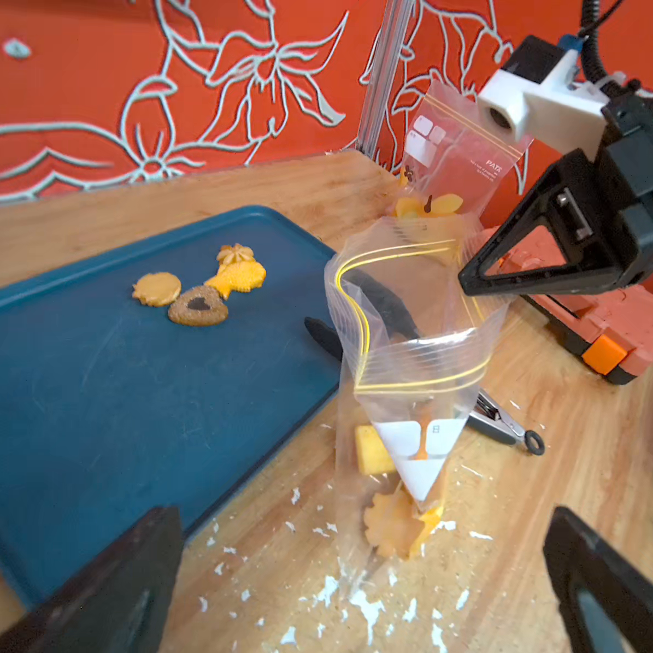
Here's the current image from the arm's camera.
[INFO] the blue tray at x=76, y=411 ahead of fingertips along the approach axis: 15.1 centimetres.
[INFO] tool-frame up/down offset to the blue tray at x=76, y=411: Down: 9.3 centimetres.
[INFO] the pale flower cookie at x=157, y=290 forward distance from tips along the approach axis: 26.1 centimetres.
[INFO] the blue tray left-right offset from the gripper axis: Left: 21.4 centimetres.
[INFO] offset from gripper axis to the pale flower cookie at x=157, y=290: Left: 19.9 centimetres, down: 4.9 centimetres.
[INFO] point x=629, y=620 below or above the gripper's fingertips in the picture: Below.
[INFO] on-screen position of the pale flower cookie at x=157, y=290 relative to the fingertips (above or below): Above.
